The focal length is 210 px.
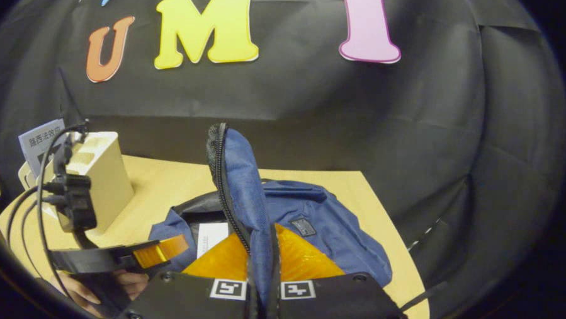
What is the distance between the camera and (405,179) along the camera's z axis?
1.892ft

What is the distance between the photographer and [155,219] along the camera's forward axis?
376 millimetres

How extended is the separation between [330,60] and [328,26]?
0.11 metres

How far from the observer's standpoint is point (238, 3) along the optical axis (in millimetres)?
416

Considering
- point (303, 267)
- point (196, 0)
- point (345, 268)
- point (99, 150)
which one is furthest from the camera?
point (196, 0)

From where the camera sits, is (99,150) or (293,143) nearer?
(99,150)

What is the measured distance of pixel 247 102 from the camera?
1.745ft

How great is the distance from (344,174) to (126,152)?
82.7cm

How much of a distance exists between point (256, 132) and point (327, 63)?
284 mm

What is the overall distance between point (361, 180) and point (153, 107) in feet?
2.33

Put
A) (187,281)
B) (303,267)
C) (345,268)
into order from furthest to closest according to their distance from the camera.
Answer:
1. (345,268)
2. (303,267)
3. (187,281)

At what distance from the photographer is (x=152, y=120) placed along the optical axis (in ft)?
1.90

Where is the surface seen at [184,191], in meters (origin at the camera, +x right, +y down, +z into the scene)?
(-0.256, 0.098, 0.493)

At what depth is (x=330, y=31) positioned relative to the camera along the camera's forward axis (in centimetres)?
41.8

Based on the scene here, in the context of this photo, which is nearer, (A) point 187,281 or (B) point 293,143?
(A) point 187,281

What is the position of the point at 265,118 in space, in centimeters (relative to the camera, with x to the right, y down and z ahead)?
(-4.5, -12.6, 54.3)

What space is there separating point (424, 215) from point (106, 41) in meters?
1.45

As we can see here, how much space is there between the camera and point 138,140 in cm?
62.7

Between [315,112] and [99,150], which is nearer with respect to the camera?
[99,150]

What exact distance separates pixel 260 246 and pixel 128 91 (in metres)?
0.77

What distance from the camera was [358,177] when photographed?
0.61m

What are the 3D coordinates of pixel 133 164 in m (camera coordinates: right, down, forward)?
(-0.527, 0.023, 0.598)

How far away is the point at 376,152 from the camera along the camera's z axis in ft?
1.87
